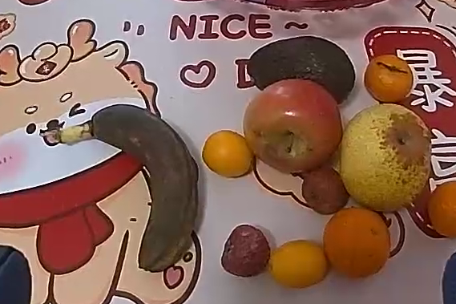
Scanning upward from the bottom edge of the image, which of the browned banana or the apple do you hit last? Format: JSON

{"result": "the apple"}

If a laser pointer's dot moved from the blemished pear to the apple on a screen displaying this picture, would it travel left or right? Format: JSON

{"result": "left"}

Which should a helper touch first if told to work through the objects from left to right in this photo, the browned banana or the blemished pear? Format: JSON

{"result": "the browned banana"}

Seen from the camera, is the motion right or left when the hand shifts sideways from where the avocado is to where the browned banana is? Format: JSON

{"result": "left"}

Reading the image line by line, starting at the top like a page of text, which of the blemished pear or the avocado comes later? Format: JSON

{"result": "the blemished pear"}

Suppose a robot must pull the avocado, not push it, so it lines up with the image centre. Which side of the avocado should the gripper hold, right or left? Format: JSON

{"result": "left"}

